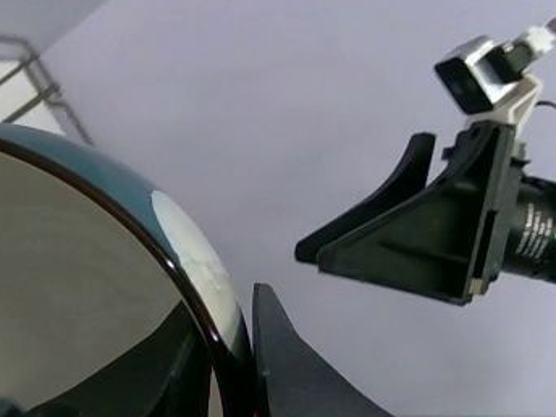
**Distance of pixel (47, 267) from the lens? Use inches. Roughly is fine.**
7 in

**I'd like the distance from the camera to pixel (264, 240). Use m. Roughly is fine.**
0.79 m

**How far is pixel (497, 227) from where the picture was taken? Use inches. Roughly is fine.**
13 in

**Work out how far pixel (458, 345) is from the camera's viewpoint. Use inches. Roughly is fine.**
31 in

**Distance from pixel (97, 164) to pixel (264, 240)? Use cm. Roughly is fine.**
66 cm

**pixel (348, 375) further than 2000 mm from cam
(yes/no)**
no

